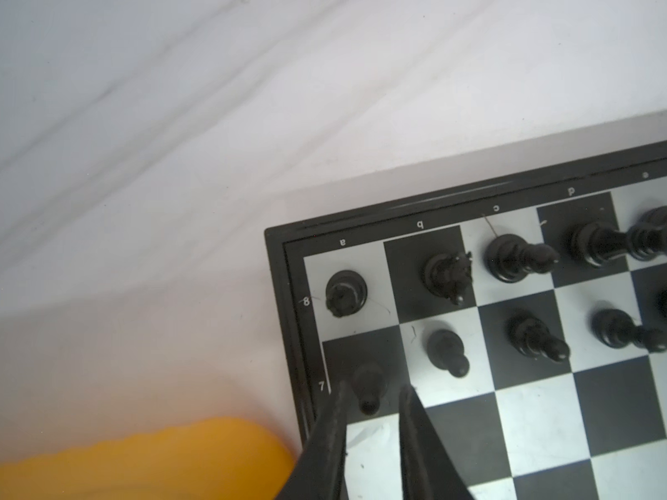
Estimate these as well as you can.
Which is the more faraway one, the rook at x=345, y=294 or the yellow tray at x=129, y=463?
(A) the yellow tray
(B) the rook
A
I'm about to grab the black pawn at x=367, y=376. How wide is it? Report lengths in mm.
15 millimetres.
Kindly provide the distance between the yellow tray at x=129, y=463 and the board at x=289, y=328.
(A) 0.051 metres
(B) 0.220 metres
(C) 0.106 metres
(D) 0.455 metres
C
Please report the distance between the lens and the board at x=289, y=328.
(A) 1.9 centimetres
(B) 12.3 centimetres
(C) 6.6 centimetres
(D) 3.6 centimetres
B
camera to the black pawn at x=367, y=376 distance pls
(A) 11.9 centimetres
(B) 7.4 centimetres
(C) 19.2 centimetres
A
